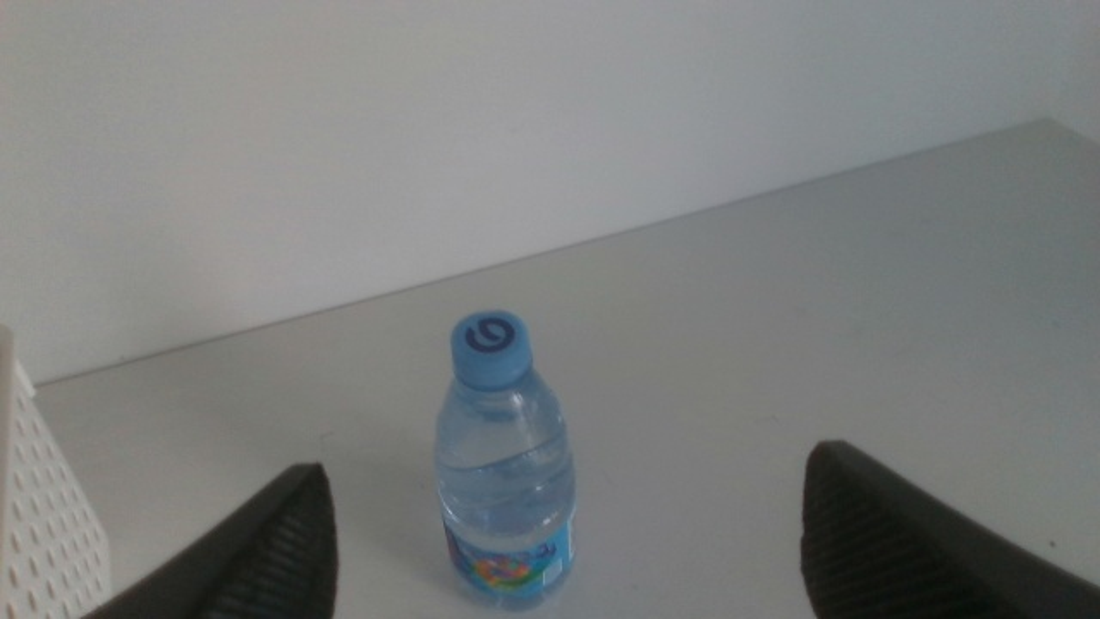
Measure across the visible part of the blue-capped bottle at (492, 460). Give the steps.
Real size ≈ 5.9 cm
Edge pixels: (435, 468), (570, 451)
Apparent size = √((570 - 435)² + (468 - 451)²) = 136 px
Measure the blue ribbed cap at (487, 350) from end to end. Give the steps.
Real size ≈ 3.0 cm
Edge pixels: (452, 350), (530, 350)
Apparent size = 530 - 452 = 78 px
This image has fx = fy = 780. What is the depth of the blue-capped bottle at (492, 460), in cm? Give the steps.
Depth = focal length · real size / apparent size = 780 · 5.9 / 136 = 33.8 cm
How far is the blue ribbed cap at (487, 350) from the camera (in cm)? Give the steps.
Depth = focal length · real size / apparent size = 780 · 3.0 / 78 = 30.0 cm
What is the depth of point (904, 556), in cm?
8.9
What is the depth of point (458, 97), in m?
0.51
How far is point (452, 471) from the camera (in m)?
0.33
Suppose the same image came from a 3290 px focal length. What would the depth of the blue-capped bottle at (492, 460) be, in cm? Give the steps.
Depth = focal length · real size / apparent size = 3290 · 5.9 / 136 = 142.7 cm
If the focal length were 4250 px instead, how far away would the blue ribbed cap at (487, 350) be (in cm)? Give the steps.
Depth = focal length · real size / apparent size = 4250 · 3.0 / 78 = 163.5 cm
